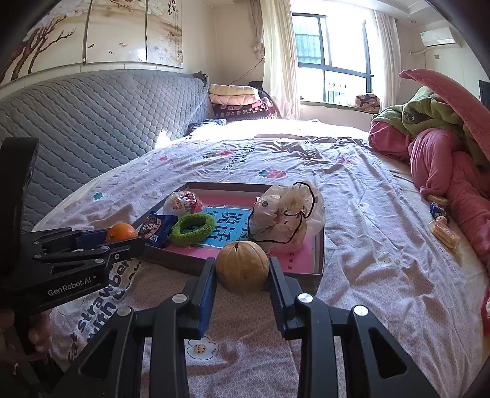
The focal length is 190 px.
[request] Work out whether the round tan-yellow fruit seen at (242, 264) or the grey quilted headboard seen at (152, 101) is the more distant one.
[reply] The grey quilted headboard
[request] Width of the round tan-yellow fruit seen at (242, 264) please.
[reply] 30 mm
